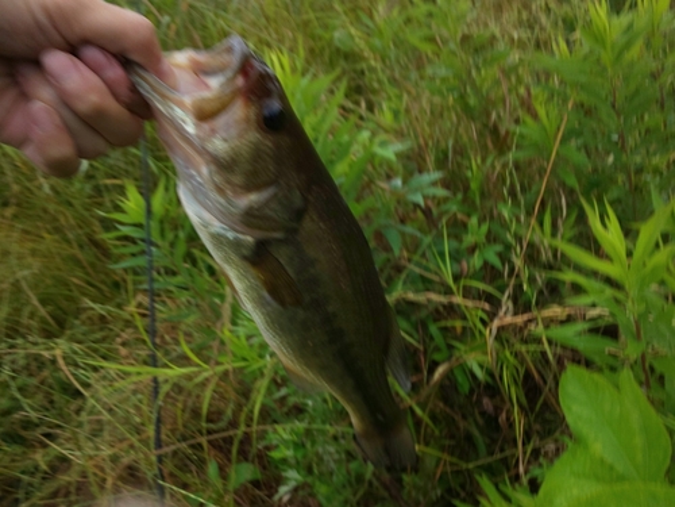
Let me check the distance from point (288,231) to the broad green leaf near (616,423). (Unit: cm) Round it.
The direct distance between point (288,231) and the broad green leaf near (616,423) works out to 38 cm.
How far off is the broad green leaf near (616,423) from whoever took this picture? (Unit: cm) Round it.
The broad green leaf near (616,423) has a depth from the camera of 62 cm.
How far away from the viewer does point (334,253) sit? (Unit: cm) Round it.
From the lens, point (334,253) is about 88 cm away.
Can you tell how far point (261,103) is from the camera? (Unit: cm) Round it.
The depth of point (261,103) is 82 cm.
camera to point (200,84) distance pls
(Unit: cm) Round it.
The camera is separated from point (200,84) by 82 cm.
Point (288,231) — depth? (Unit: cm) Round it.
Along the camera's viewing axis, point (288,231) is 87 cm out.
